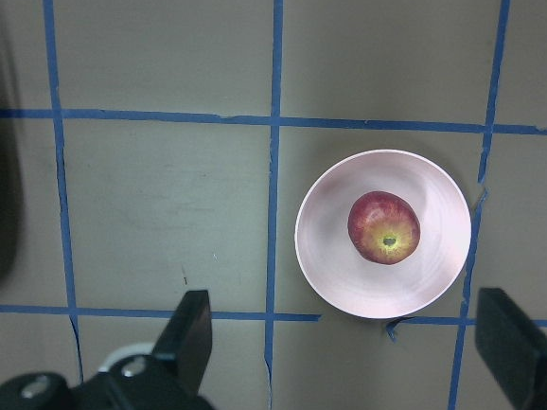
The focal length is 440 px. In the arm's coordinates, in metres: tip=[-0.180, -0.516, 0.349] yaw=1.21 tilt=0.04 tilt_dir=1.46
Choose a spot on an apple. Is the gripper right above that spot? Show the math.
Apple: pixel (383, 227)
Spot straight below the gripper: (315, 167)
Gap right in the image: about 0.064 m
Gap up in the image: about -0.052 m
Image right, in the arm's axes = (cos(yaw), sin(yaw)) = (cos(1.21), sin(1.21)) = (0.353, 0.936)
Image up, in the arm's axes = (-sin(yaw), cos(yaw)) = (-0.936, 0.353)
Move = gap right * image right + gap up * image up = 0.064 * (0.353, 0.936) + (-0.052) * (-0.936, 0.353) = (0.071, 0.042) m
New position = tip + move = (-0.180, -0.516) + (0.071, 0.042) = (-0.109, -0.474) m
Distance to move = sqrt(0.071^2 + 0.042^2) = 0.082 m
Lined up (within 0.02 m)? 0.082 >= 0.02, so no
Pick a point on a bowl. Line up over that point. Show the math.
Bowl: pixel (366, 289)
Spot straight below the gripper: (315, 167)
Gap right in the image: about 0.058 m
Gap up in the image: about -0.145 m
Image right, in the arm's axes = (cos(yaw), sin(yaw)) = (cos(1.21), sin(1.21)) = (0.353, 0.936)
Image up, in the arm's axes = (-sin(yaw), cos(yaw)) = (-0.936, 0.353)
Move = gap right * image right + gap up * image up = 0.058 * (0.353, 0.936) + (-0.145) * (-0.936, 0.353) = (0.156, 0.003) m
New position = tip + move = (-0.180, -0.516) + (0.156, 0.003) = (-0.024, -0.513) m
Distance to move = sqrt(0.156^2 + 0.003^2) = 0.156 m
Lined up before moving (within 0.02 m)? 0.156 >= 0.02, so no
